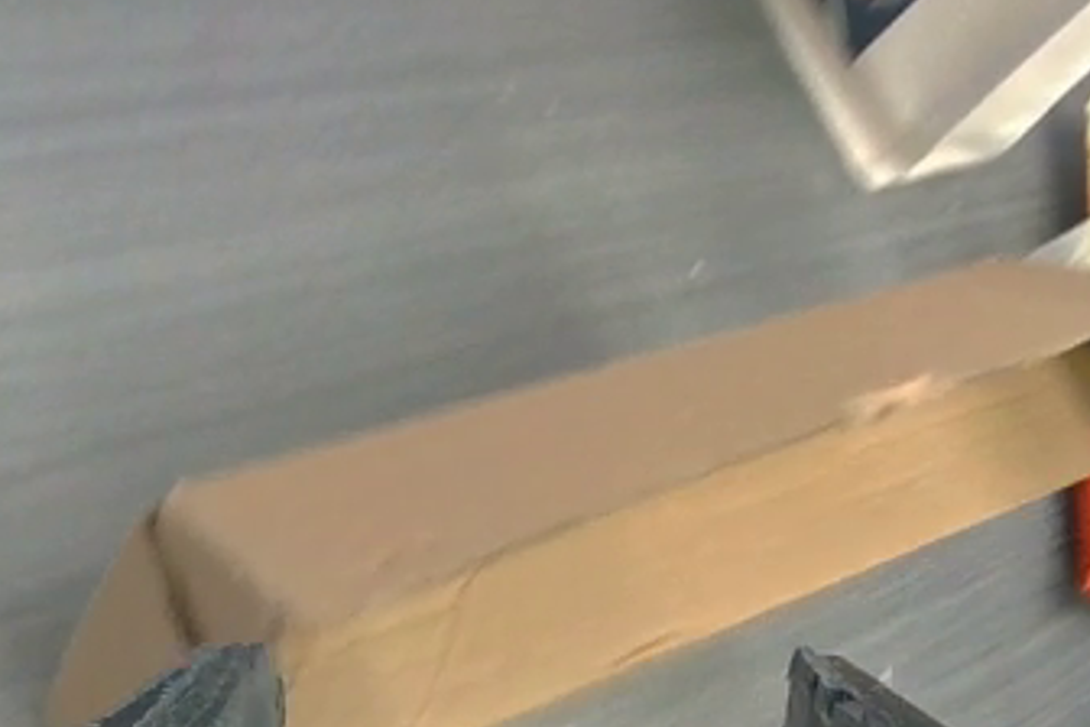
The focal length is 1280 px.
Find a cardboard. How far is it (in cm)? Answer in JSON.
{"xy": [442, 576], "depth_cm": 23.1}
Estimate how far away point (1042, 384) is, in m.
0.328
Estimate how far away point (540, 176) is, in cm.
51.9
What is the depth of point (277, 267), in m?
0.454
